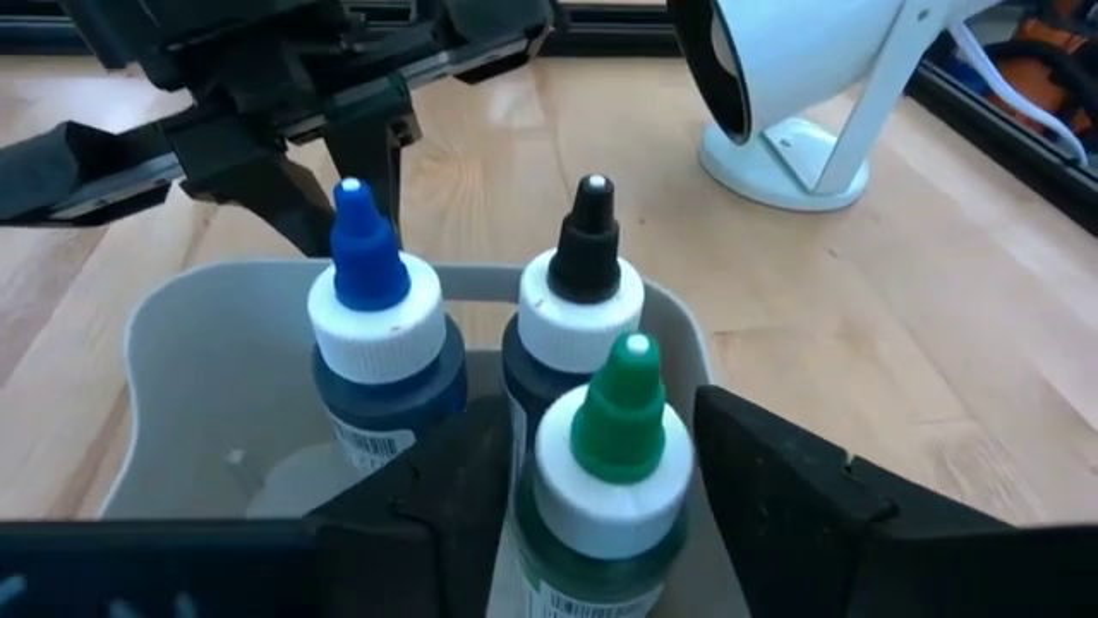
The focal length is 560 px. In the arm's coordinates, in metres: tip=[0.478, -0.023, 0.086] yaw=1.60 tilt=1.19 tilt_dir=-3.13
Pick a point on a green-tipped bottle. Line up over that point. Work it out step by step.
Green-tipped bottle: at (618, 431)
Spot straight below the gripper: (574, 588)
Gap right in the picture: about -0.002 m
Gap up in the picture: about -0.019 m, ignoring height (the point only appears above the landing spot because of the viewpoint)
Picture right, in the arm's axes = (cos(yaw), sin(yaw)) = (cos(1.60), sin(1.60)) = (-0.029, 1.000)
Picture up, in the arm's axes = (-sin(yaw), cos(yaw)) = (-1.000, -0.029)
Move = gap right * picture right + gap up * picture up = -0.002 * (-0.029, 1.000) + (-0.019) * (-1.000, -0.029) = (0.019, -0.001) m
Target = tip + move = (0.478, -0.023) + (0.019, -0.001) = (0.497, -0.024) m
Distance to move = sqrt(0.019^2 + (-0.001)^2) = 0.019 m
Lined up already (within 0.02 m)? 0.019 < 0.02, so yes
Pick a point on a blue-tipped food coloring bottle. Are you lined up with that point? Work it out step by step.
Blue-tipped food coloring bottle: at (369, 335)
Spot straight below the gripper: (574, 588)
Gap right in the picture: about -0.046 m
Gap up in the picture: about 0.007 m
Picture right, in the arm's axes = (cos(yaw), sin(yaw)) = (cos(1.60), sin(1.60)) = (-0.029, 1.000)
Picture up, in the arm's axes = (-sin(yaw), cos(yaw)) = (-1.000, -0.029)
Move = gap right * picture right + gap up * picture up = -0.046 * (-0.029, 1.000) + 0.007 * (-1.000, -0.029) = (-0.006, -0.046) m
Target = tip + move = (0.478, -0.023) + (-0.006, -0.046) = (0.472, -0.069) m
Distance to move = sqrt((-0.006)^2 + (-0.046)^2) = 0.046 m
Lined up (within 0.02 m)? 0.046 >= 0.02, so no
